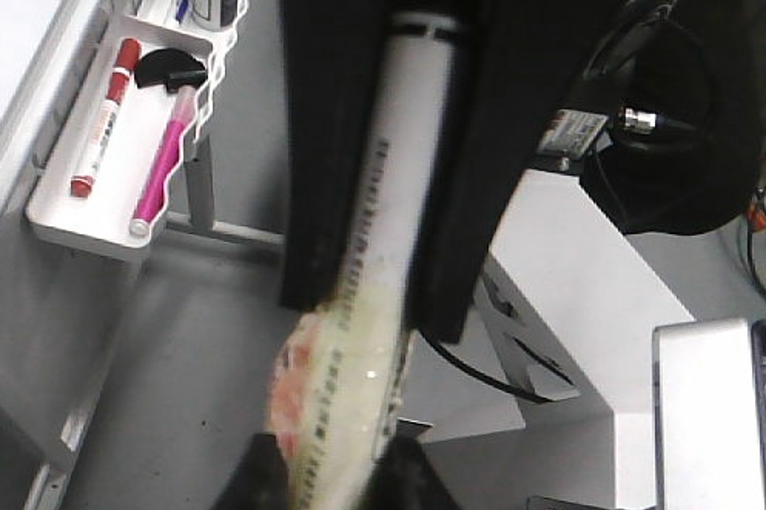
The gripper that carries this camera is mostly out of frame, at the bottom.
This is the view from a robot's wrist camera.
> how much to nudge the hand left or right for the white marker at [396, 170]
Use mm.
Right 9 millimetres.
> Should you shift left or right to be lined up with the white tray at [74, 233]?
(a) left
(b) right
a
> How much reach is still needed along the approach axis to get level with the white marker at [396, 170] in mm?
5 millimetres.
> Should the arm shift up or down, in the image from its camera, to be aimed at the white marker at [396, 170]?
(a) down
(b) up
b
